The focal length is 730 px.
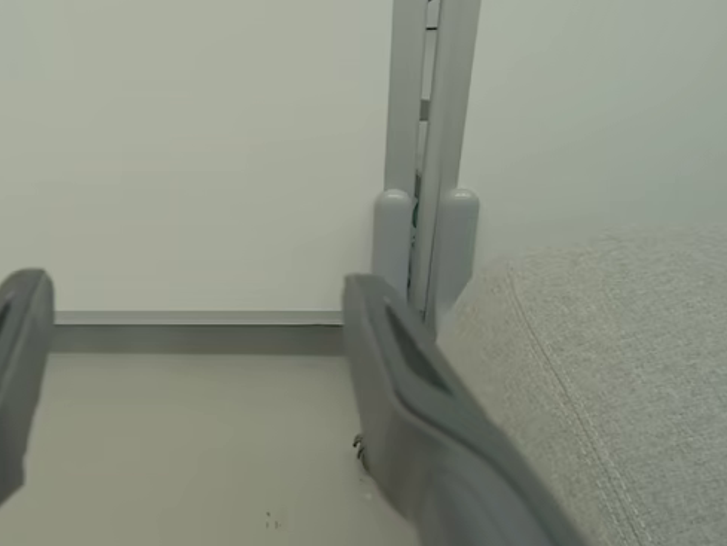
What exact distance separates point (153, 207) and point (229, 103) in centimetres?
15.2

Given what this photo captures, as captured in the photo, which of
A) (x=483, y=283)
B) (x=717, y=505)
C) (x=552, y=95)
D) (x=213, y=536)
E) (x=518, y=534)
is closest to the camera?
(x=518, y=534)

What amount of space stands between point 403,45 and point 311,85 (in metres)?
0.098

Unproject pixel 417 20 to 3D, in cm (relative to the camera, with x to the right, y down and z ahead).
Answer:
(5.1, -24.8, 74.5)

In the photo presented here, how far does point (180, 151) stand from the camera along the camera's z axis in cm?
77.9

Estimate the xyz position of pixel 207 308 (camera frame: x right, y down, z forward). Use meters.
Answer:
(-0.189, 0.046, 0.886)

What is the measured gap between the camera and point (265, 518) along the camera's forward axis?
28.60 inches

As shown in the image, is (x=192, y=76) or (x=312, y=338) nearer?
(x=192, y=76)

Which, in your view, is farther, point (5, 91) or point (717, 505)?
point (5, 91)

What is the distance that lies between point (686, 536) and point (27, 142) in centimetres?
69.3

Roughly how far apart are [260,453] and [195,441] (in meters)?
0.074

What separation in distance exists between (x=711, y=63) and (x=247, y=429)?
59.4 centimetres

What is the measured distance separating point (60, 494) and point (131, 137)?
39.0 centimetres

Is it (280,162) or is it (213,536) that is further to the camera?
(280,162)

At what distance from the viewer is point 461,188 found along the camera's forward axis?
2.738ft

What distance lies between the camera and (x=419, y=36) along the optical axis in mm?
753

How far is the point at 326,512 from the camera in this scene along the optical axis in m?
0.741

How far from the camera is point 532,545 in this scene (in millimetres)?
77

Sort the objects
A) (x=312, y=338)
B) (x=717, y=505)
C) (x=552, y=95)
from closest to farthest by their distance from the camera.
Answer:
(x=717, y=505), (x=552, y=95), (x=312, y=338)

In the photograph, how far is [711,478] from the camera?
34.3 cm

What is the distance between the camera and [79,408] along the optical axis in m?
0.830

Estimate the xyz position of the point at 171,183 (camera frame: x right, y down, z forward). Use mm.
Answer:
(-212, -99, 798)

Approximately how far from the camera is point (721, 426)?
1.194ft
